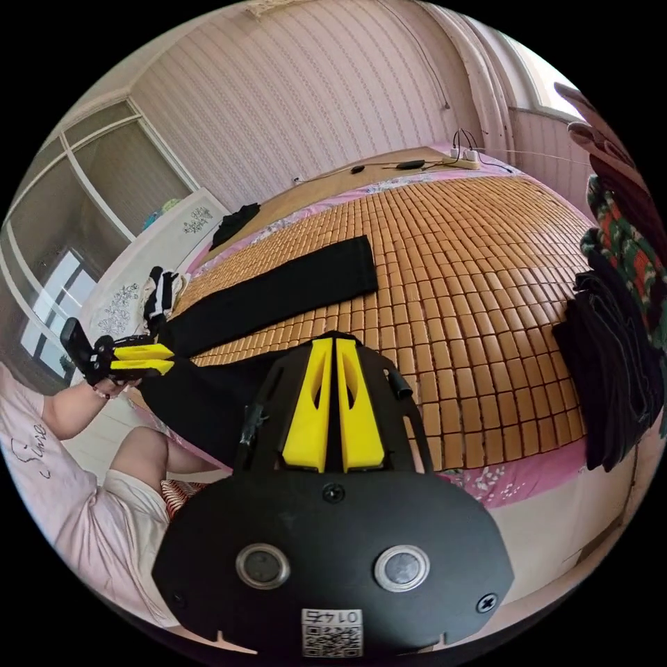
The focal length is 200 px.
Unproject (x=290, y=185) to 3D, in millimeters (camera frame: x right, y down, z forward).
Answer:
(-403, -1383, 1381)

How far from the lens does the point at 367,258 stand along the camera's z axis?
0.393 metres

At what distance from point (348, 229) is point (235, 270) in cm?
50.5

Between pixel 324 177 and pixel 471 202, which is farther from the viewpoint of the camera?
pixel 324 177

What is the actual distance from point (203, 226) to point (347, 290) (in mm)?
1795

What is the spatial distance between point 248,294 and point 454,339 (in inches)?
20.37

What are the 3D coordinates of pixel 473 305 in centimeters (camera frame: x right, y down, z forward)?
(20.5, -5.4, 24.6)

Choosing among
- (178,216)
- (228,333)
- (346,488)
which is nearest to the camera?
(346,488)

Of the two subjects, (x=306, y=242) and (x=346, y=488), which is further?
(x=306, y=242)

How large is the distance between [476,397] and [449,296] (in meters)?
0.160

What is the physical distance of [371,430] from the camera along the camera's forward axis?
0.067 meters

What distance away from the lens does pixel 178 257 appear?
45.35 inches

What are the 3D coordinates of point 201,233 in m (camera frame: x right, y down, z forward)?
(-1.172, -0.945, 1.312)

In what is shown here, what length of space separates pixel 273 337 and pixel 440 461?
1.159ft

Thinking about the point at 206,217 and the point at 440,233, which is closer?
the point at 440,233

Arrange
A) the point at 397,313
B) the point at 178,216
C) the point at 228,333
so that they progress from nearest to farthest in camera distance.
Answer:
the point at 397,313
the point at 228,333
the point at 178,216

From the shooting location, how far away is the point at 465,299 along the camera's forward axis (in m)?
0.259

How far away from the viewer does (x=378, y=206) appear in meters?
0.536

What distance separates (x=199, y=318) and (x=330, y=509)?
75.4 centimetres

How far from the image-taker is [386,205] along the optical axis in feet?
1.705

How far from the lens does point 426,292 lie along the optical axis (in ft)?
0.953

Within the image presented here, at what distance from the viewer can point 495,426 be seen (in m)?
0.162

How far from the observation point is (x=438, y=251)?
1.082 ft
